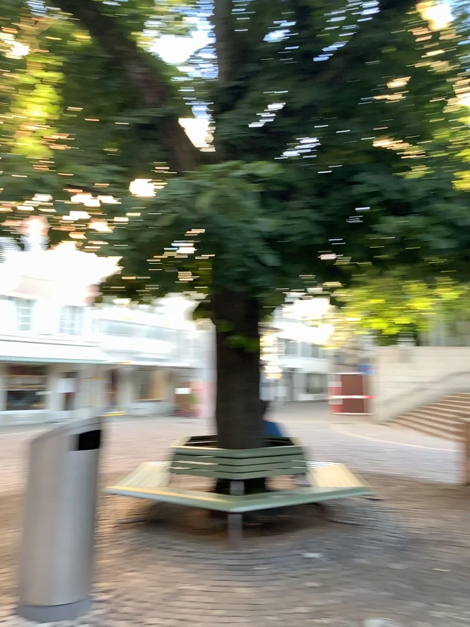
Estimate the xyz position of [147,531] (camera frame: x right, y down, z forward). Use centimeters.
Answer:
(-79, 203, 470)

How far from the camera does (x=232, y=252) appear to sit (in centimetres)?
489

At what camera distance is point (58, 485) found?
3102 mm

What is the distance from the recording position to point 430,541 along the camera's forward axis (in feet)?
14.8

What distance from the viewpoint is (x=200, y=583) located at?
11.8 feet

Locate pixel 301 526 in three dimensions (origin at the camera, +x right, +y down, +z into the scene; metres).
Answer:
(0.62, 2.04, 4.84)

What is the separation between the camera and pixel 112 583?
3615mm

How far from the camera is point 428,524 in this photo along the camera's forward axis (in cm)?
498

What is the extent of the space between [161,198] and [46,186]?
0.89 m

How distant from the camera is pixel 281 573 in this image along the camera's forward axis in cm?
379

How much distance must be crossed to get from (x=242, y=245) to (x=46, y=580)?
297 centimetres

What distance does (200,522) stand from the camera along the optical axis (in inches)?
195

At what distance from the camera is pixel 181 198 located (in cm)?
389

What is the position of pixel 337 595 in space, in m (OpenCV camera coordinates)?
(0.68, 1.90, 3.44)
